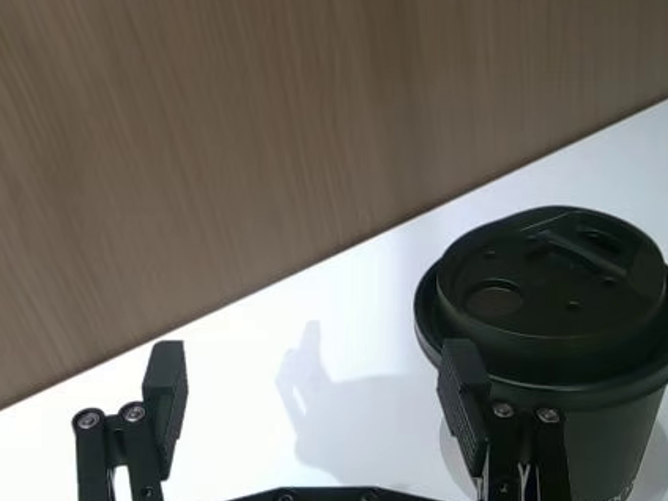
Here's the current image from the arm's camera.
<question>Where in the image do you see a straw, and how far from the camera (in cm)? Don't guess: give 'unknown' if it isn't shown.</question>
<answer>unknown</answer>
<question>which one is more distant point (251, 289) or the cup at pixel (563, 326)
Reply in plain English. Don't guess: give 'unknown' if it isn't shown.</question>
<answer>That's point (251, 289).</answer>
